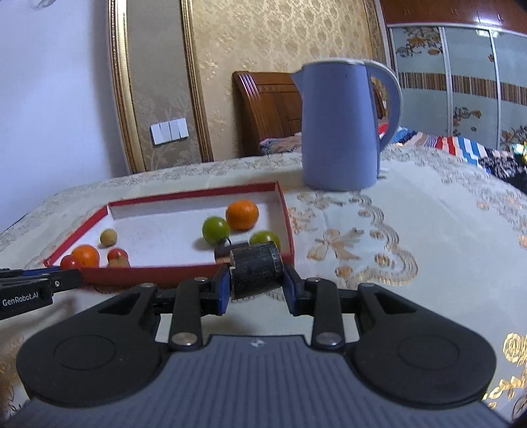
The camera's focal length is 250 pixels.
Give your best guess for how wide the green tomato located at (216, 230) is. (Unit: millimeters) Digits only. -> 34
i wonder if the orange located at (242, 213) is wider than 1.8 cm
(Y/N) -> Y
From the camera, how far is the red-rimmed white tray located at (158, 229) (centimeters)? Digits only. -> 35.6
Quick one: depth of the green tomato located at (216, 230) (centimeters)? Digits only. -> 28.6
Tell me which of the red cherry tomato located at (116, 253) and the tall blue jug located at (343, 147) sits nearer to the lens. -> red cherry tomato
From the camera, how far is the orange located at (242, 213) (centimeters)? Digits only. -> 31.1
